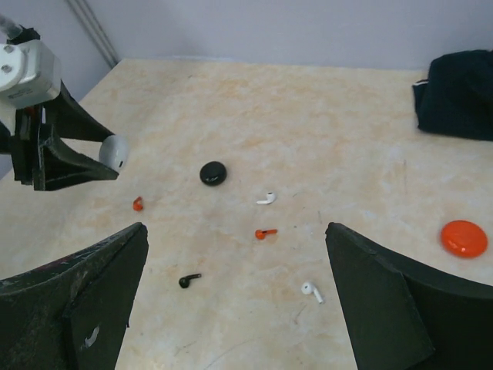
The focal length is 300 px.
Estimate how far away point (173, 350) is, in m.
0.387
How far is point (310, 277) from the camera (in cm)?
40.1
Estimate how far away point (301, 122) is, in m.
0.575
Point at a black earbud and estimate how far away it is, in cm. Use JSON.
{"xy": [183, 281], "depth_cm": 43.1}
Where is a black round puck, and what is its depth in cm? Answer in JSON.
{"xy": [212, 173], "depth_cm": 52.8}
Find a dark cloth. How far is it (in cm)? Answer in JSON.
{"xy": [452, 100], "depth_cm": 46.7}
